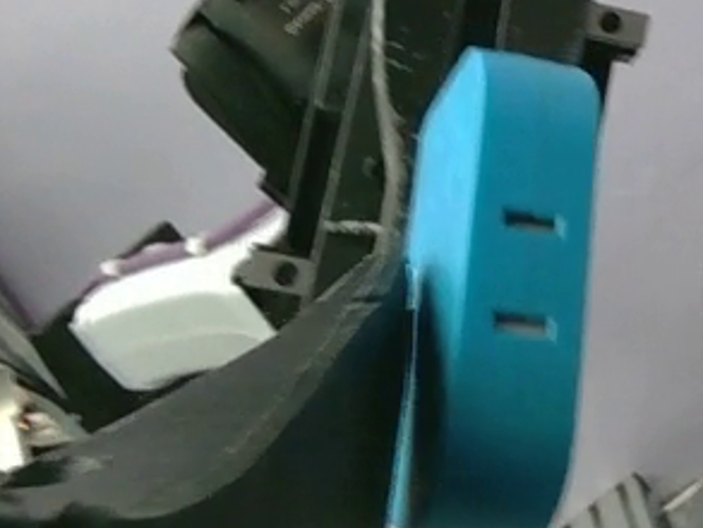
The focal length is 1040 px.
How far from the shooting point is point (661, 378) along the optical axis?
87.1 cm

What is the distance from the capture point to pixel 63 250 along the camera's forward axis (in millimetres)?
875

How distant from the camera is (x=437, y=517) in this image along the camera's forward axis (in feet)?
0.427

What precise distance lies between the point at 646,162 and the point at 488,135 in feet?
2.380

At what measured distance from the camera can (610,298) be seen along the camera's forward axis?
85.2 centimetres

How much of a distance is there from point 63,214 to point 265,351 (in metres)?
0.786

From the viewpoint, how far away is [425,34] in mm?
233

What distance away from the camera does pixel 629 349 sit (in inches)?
34.06

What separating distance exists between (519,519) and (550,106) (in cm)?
5.1

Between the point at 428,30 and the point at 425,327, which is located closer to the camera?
the point at 425,327

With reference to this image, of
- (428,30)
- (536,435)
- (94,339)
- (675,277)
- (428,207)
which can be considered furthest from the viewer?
(675,277)

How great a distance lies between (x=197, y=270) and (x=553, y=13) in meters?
0.273

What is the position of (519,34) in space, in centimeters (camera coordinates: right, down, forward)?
(3.9, -5.3, 23.4)

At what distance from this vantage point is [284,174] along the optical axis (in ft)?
1.194

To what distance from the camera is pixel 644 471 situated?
89.9cm

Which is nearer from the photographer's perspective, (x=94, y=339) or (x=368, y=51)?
(x=368, y=51)

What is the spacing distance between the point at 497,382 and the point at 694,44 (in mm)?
728

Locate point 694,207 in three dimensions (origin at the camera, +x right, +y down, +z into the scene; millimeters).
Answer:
(282, -44, 821)

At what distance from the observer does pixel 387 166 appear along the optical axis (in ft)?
0.768

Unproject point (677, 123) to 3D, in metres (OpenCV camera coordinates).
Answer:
(0.262, -0.112, 0.800)

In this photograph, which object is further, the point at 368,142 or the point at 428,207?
the point at 368,142

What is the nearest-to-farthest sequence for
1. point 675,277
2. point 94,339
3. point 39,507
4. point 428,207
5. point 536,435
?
1. point 39,507
2. point 536,435
3. point 428,207
4. point 94,339
5. point 675,277

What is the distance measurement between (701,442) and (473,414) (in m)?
0.791
